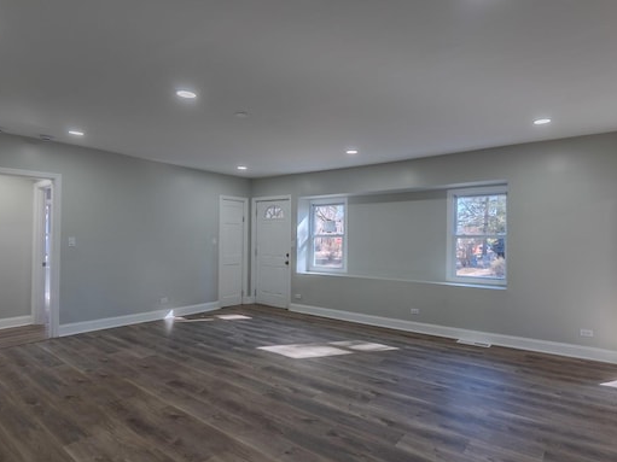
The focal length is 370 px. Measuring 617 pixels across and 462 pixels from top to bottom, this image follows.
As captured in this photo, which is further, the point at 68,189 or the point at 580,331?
the point at 68,189

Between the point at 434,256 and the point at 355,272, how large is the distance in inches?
58.1

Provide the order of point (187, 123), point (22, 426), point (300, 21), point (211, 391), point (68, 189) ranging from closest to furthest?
point (300, 21)
point (22, 426)
point (211, 391)
point (187, 123)
point (68, 189)

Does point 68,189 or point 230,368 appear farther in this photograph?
point 68,189

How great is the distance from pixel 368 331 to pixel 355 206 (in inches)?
85.6

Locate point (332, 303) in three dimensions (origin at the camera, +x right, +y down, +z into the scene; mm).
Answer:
(439, 1280, 6541)

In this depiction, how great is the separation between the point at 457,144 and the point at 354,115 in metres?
1.74

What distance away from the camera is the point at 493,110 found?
342cm

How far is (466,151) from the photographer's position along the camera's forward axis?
503 centimetres

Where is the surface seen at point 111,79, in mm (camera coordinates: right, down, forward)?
(-1522, -1181, 3025)

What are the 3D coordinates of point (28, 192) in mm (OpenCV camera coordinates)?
(-4252, -583, 5971)

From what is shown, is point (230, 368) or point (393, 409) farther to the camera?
point (230, 368)

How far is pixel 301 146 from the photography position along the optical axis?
16.3 ft

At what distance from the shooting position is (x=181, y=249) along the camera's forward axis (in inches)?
262

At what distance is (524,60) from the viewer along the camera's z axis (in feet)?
8.13

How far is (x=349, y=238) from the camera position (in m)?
6.63

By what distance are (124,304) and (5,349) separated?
4.88ft

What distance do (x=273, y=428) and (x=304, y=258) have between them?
4.58 metres

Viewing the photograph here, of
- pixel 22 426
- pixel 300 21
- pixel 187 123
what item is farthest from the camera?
pixel 187 123

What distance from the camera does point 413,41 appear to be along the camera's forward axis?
230 cm

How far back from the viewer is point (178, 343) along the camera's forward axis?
4925 mm

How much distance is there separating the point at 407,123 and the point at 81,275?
4.82 metres

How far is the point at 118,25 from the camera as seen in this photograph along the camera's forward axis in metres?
2.26
